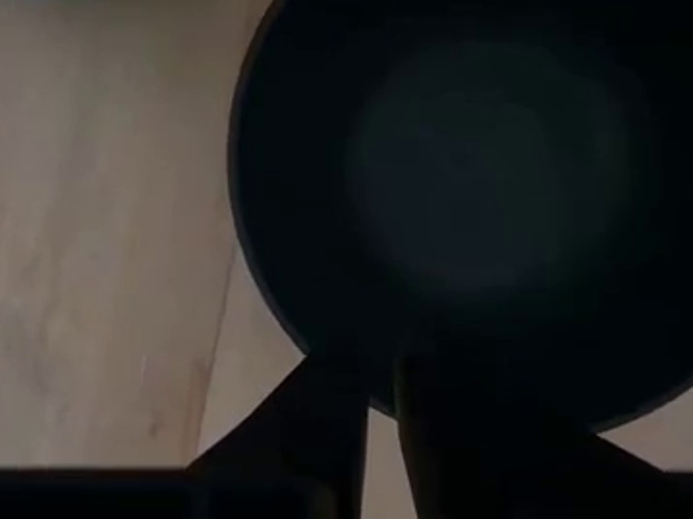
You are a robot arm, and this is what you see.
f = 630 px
Measured from the camera, the point at (139, 427) is 25.0 cm away.
As the crow flies, the point at (139, 427) to the point at (356, 91) is 15.6 cm.
The estimated depth of the point at (236, 319) from the camera is 24.8 cm.
The point at (578, 110) has a depth from the camera of 22.2 cm.
distance from the point at (462, 220) to the point at (236, 319) is roughly 9.6 cm
The depth of the point at (462, 220) is 23.0 cm.
